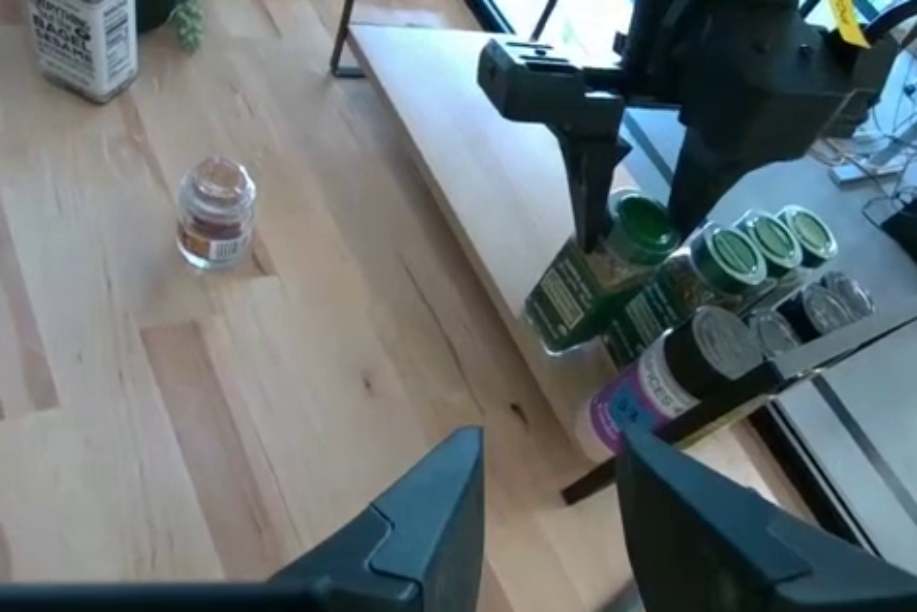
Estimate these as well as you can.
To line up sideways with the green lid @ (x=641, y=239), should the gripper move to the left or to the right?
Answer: Right
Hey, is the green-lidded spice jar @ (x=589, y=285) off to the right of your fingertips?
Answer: Yep
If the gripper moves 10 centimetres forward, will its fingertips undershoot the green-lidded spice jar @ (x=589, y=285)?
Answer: Yep
